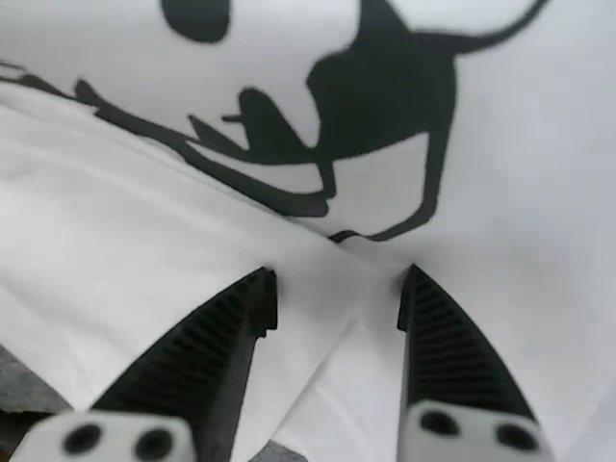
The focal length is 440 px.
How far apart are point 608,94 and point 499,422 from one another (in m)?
0.068

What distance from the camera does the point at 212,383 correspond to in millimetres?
92

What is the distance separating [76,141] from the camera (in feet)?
0.407

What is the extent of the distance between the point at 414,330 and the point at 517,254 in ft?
0.126

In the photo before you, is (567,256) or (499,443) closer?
(499,443)

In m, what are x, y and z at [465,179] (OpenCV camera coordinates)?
(0.039, -0.011, 0.105)

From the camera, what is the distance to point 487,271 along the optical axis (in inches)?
4.74

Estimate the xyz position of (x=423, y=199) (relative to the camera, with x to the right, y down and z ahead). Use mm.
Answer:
(31, -6, 111)

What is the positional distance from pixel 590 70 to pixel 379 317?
84 millimetres

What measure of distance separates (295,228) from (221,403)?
0.174ft

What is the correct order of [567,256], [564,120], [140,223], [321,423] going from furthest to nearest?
[321,423] > [140,223] > [567,256] > [564,120]

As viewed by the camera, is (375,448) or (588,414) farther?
(375,448)

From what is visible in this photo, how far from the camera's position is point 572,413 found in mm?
149

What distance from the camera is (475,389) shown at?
83 mm

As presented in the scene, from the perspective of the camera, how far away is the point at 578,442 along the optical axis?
0.158m

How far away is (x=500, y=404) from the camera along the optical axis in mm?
80

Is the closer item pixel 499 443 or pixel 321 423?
pixel 499 443

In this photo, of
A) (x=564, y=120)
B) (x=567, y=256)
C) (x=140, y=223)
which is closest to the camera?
(x=564, y=120)

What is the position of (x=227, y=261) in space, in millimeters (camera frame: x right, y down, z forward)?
(-23, 11, 135)

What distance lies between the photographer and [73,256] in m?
0.141

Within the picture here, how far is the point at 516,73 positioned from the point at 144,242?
0.110m

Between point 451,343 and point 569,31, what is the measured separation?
0.066 m

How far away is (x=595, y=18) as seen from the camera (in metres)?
0.081
